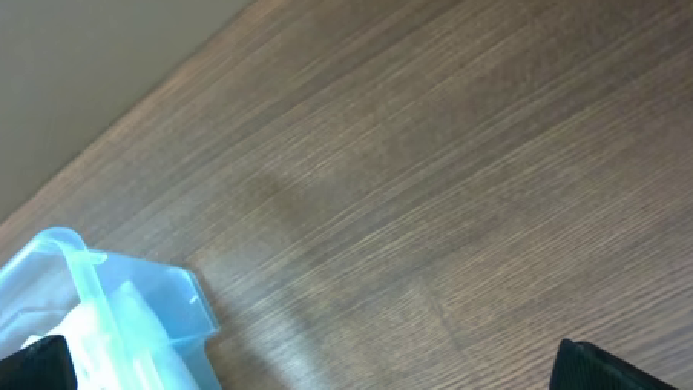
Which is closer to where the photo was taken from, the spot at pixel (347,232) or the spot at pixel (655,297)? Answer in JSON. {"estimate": "spot at pixel (655,297)"}
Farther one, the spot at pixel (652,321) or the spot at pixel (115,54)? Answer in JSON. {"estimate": "spot at pixel (115,54)"}
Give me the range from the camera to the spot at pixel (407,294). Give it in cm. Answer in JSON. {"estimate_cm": 36.1}
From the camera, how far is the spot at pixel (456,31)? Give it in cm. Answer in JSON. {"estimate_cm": 37.9}
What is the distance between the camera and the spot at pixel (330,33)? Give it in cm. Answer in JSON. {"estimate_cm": 41.7}
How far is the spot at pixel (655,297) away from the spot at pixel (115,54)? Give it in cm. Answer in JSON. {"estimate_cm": 44.1}
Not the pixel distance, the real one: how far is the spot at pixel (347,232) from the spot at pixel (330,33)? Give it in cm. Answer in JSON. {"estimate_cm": 17.0}
